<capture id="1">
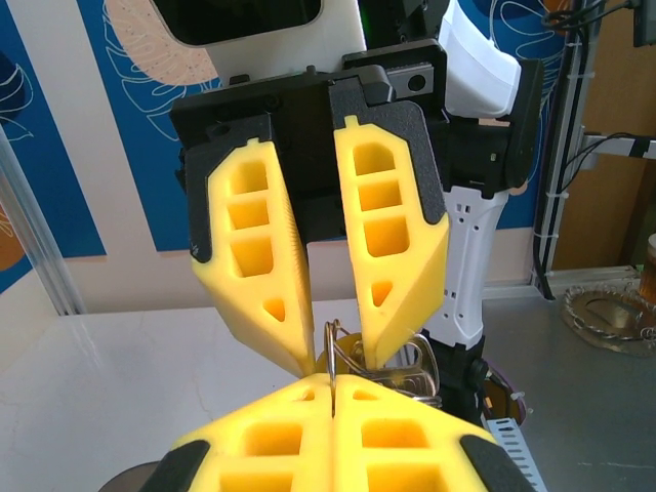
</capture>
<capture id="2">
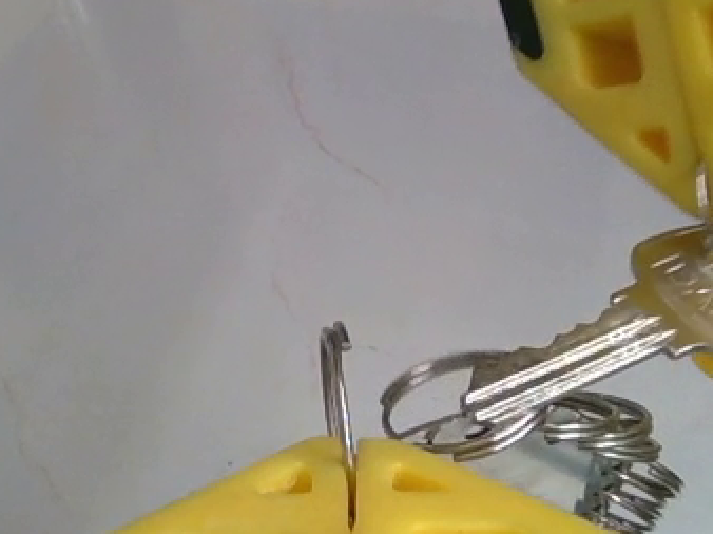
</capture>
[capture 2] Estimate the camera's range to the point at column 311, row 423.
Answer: Roughly 459 millimeters from the viewpoint.
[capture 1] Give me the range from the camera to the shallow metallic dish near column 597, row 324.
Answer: I'd say 703 millimeters.
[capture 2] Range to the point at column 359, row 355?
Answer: 482 millimeters.
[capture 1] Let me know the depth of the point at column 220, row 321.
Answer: That's 821 millimeters.
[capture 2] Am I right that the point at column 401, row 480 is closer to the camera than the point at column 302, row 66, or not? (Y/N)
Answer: Y.
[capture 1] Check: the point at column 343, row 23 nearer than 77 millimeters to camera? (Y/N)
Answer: N.
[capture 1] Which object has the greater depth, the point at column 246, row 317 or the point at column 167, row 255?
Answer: It's the point at column 167, row 255.
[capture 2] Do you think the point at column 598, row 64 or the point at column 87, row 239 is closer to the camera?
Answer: Looks like the point at column 598, row 64.
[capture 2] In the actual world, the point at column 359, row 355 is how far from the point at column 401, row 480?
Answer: ~398 millimeters
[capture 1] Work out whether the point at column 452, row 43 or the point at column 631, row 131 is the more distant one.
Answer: The more distant is the point at column 631, row 131.
